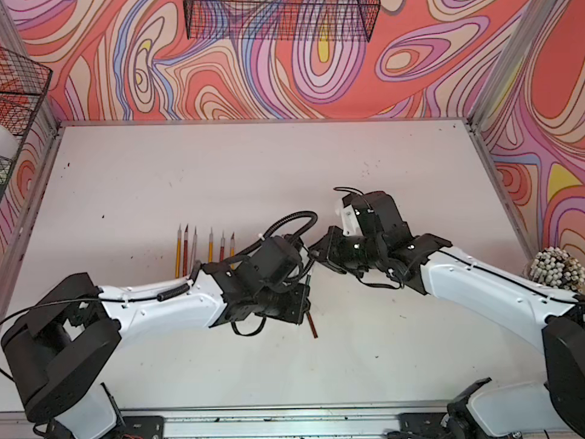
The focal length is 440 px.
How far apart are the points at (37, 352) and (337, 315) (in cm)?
60.2
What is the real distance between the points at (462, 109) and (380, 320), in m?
0.693
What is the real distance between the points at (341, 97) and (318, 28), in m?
0.227
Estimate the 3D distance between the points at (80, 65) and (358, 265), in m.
0.823
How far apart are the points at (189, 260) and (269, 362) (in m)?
0.264
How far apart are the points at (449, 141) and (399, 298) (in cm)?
51.7
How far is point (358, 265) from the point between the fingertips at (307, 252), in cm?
13.7
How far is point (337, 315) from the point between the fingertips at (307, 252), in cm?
14.8
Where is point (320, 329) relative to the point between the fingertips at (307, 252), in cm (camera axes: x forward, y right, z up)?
1.4, 2.6, -15.6
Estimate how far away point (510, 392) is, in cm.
56.9
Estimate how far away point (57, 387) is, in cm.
42.8
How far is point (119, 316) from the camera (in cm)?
47.2
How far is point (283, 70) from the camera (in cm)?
114.6
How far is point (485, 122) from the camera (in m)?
1.242
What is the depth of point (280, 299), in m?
0.725
